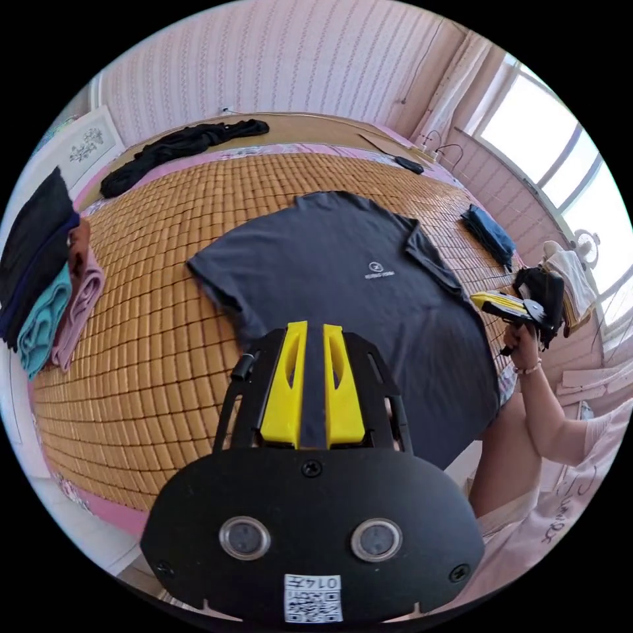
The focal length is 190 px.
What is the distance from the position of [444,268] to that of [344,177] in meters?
0.42

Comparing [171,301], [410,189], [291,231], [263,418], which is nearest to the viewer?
[263,418]

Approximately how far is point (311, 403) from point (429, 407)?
212 mm

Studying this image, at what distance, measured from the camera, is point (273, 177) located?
42.8cm

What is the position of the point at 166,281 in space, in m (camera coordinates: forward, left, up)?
(0.267, 0.278, 0.077)

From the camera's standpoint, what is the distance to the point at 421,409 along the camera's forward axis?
0.27 metres

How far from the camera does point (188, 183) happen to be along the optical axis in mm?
374

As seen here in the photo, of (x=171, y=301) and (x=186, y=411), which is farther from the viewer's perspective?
(x=171, y=301)

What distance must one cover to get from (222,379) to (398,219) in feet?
1.82

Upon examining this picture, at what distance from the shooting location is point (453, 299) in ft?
1.21

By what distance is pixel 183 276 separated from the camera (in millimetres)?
276

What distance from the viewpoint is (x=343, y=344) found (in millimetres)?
102

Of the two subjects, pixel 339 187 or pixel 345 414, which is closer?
pixel 345 414

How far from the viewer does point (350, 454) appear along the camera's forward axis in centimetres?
4.9

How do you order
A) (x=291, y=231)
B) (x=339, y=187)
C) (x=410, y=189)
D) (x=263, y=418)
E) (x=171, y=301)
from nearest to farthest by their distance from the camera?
(x=263, y=418) → (x=171, y=301) → (x=291, y=231) → (x=339, y=187) → (x=410, y=189)

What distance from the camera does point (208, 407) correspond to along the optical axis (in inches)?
8.54

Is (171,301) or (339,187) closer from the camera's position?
(171,301)

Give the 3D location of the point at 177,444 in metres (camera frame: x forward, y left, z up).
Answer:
(0.188, 0.206, -0.177)

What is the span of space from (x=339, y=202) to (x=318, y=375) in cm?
42.2

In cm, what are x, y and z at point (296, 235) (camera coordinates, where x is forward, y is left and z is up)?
(34.9, 4.4, 17.7)

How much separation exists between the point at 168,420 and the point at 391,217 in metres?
0.64

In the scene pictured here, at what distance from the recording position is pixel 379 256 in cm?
37.0

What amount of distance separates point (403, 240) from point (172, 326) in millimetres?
527
